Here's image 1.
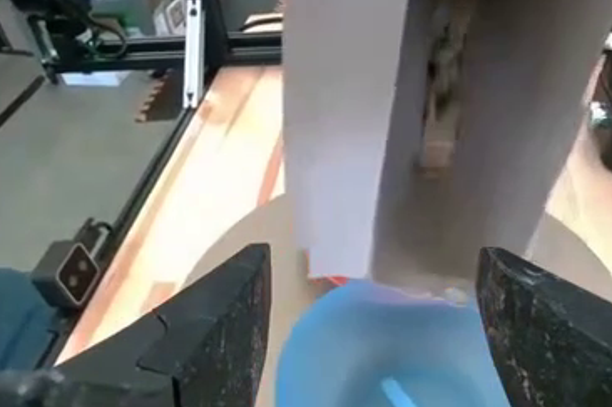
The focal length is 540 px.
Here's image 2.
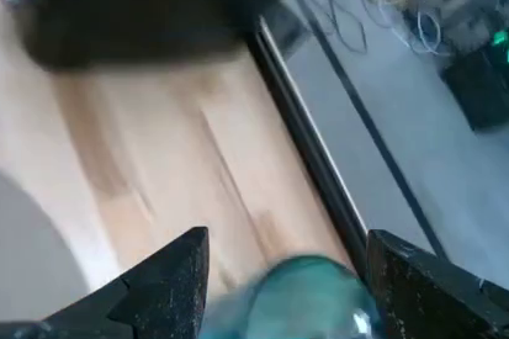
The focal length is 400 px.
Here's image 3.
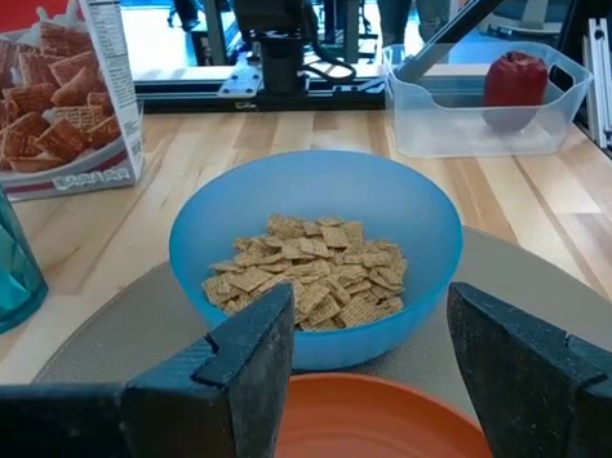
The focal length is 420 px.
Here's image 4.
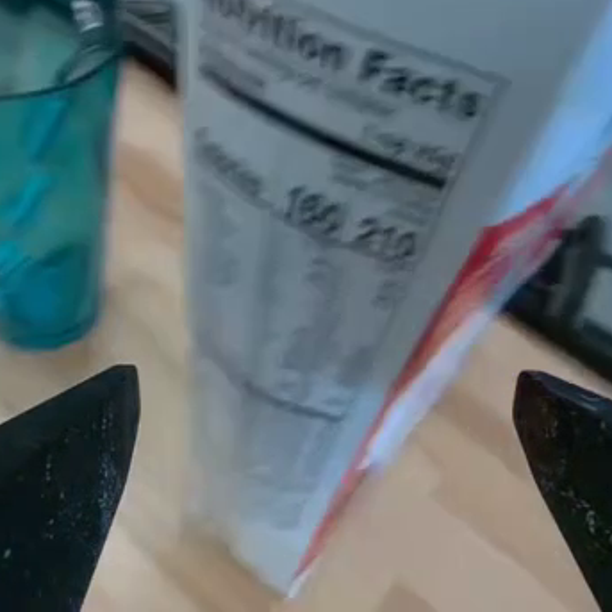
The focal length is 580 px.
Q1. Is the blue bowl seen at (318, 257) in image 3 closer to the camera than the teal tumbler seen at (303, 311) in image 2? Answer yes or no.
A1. no

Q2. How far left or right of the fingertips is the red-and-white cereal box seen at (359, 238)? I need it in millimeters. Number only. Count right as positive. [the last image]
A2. 2

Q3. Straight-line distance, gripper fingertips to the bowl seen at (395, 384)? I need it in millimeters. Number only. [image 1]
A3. 325

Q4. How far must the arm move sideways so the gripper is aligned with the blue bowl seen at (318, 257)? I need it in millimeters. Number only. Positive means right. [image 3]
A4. -21

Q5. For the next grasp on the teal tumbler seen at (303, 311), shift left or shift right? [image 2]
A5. right

